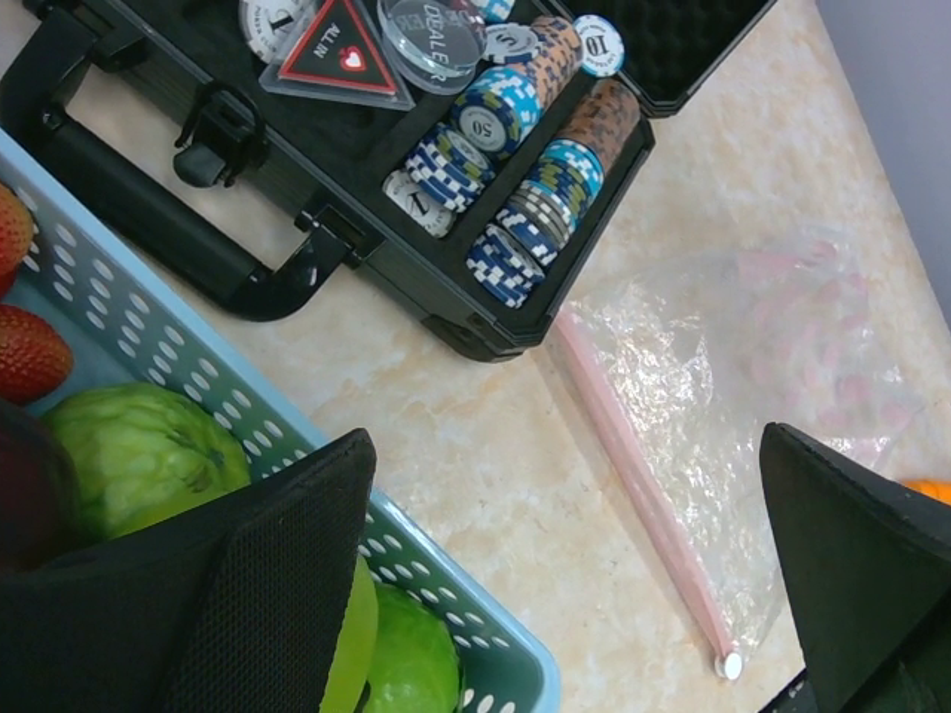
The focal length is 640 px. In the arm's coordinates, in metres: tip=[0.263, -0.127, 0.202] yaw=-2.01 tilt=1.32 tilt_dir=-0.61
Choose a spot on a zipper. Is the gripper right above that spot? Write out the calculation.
Zipper: at (629, 446)
Where the gripper would land: (406, 503)
Offset right in the image: about 0.173 m
Offset up in the image: about 0.066 m
Image right, in the arm's axes = (cos(yaw), sin(yaw)) = (cos(-2.01), sin(-2.01)) = (-0.425, -0.905)
Image up, in the arm's axes = (-sin(yaw), cos(yaw)) = (0.905, -0.425)
Move = offset right * image right + offset up * image up = 0.173 * (-0.425, -0.905) + 0.066 * (0.905, -0.425) = (-0.014, -0.185) m
New position = tip + move = (0.263, -0.127) + (-0.014, -0.185) = (0.249, -0.312) m
Distance to move = sqrt((-0.014)^2 + (-0.185)^2) = 0.186 m
Lined up (within 0.02 m)? 0.186 >= 0.02, so no
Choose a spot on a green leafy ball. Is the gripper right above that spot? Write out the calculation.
Green leafy ball: at (138, 446)
Where the gripper would land: (406, 503)
Offset right in the image: about -0.083 m
Offset up in the image: about 0.011 m
Image right, in the arm's axes = (cos(yaw), sin(yaw)) = (cos(-2.01), sin(-2.01)) = (-0.425, -0.905)
Image up, in the arm's axes = (-sin(yaw), cos(yaw)) = (0.905, -0.425)
Move = offset right * image right + offset up * image up = -0.083 * (-0.425, -0.905) + 0.011 * (0.905, -0.425) = (0.045, 0.070) m
New position = tip + move = (0.263, -0.127) + (0.045, 0.070) = (0.308, -0.057) m
Distance to move = sqrt(0.045^2 + 0.070^2) = 0.083 m
Lined up (within 0.02 m)? 0.083 >= 0.02, so no
